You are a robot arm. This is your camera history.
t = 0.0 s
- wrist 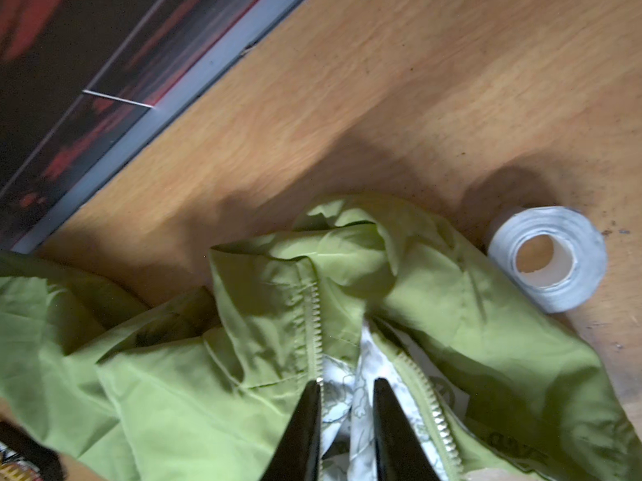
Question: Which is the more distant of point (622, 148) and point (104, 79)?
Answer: Probably point (104, 79).

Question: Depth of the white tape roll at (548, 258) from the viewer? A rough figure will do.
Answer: The camera is 156 millimeters from the white tape roll at (548, 258).

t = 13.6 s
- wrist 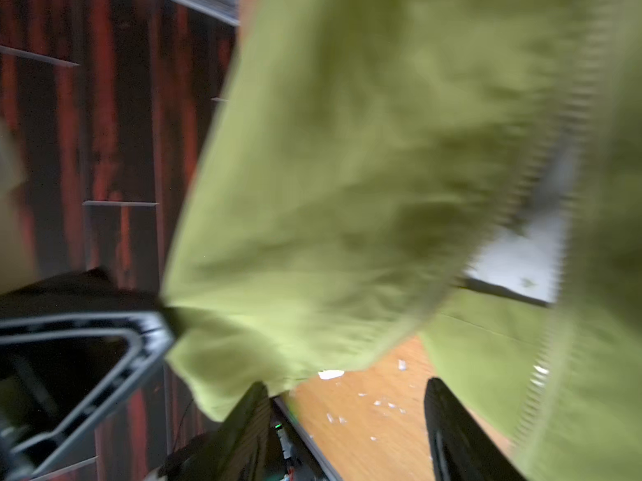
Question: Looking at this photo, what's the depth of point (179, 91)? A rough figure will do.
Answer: Around 617 millimeters.

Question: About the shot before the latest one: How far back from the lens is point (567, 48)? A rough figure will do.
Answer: I'd estimate 139 millimeters.

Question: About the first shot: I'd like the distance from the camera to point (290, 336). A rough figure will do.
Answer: 164 millimeters, roughly.

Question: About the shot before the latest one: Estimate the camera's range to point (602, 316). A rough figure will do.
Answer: About 151 millimeters from the camera.

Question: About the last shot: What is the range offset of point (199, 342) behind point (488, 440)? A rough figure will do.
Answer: Roughly 49 millimeters.

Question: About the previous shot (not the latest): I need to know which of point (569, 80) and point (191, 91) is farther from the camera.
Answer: Point (191, 91), by depth.

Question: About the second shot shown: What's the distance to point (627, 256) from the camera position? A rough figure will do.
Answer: Maybe 97 millimeters.

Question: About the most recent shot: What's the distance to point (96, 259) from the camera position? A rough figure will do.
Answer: Looks like 560 millimeters.

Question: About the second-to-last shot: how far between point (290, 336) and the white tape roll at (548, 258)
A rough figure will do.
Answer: It comes to 161 millimeters.

